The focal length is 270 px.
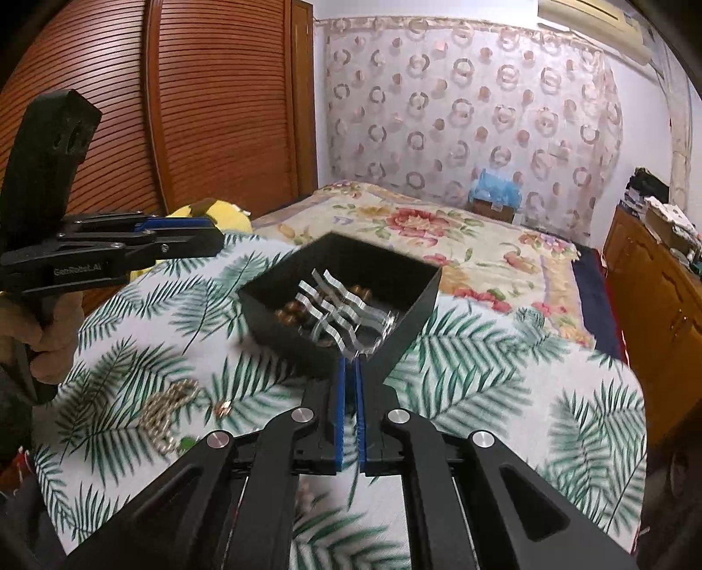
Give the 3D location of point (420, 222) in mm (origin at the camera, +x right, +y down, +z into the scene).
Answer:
(311, -323, 1127)

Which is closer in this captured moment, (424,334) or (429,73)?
(424,334)

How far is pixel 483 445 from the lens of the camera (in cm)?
6.3

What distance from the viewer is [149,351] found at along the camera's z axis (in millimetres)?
228

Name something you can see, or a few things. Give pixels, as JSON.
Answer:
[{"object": "pearl chain", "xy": [165, 417]}, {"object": "small ring", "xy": [223, 408]}]

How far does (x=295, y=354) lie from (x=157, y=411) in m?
0.139

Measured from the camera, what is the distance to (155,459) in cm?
14.1

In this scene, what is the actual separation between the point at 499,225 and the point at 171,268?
1.280 metres

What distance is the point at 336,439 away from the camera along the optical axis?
0.240 ft

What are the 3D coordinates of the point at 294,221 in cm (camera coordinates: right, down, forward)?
(-21.7, -29.3, 101.7)

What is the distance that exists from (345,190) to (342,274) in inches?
45.54

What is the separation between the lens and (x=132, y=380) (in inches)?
7.73

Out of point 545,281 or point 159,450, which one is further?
point 545,281

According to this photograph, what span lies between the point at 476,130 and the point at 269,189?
1.476 meters

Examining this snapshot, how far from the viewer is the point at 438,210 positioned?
121.4cm

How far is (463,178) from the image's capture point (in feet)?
5.724

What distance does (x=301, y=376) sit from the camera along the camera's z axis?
0.699 ft

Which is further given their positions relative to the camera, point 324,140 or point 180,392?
point 324,140
